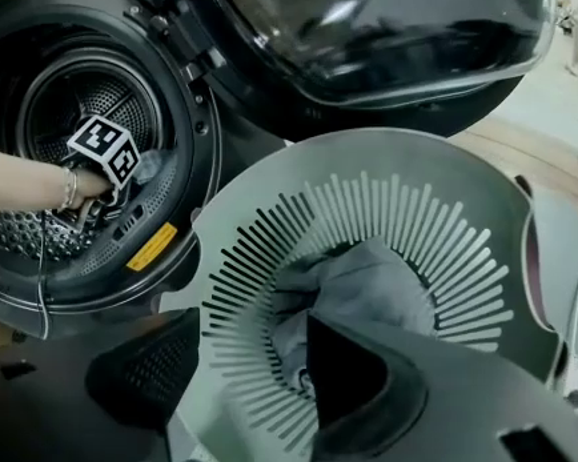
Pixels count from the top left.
[INFO] pixel <89, 269> distance to camera: 23 cm
[INFO] pixel <177, 254> camera range: 30 cm
[INFO] farther of pixel <237, 250> and pixel <285, 168>: pixel <237, 250>
